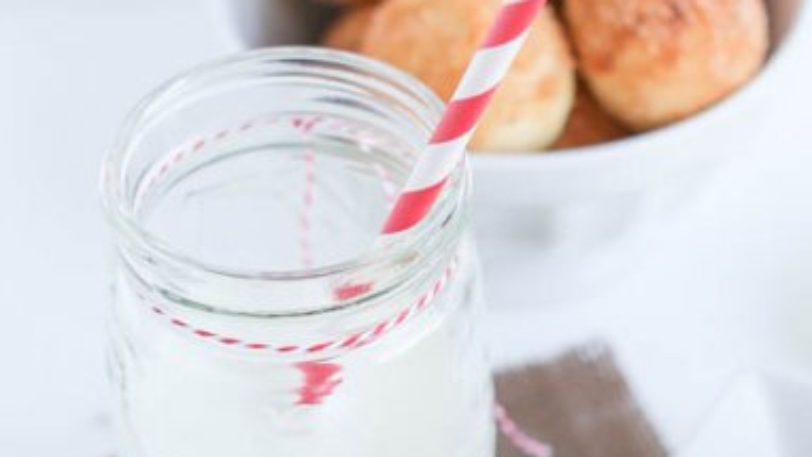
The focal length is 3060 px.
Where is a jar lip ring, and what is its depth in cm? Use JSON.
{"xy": [224, 79], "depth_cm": 60.2}
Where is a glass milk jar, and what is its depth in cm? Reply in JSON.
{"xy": [294, 362], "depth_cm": 57.4}
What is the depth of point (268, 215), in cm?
63.0
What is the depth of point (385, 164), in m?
0.61
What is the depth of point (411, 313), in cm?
58.1
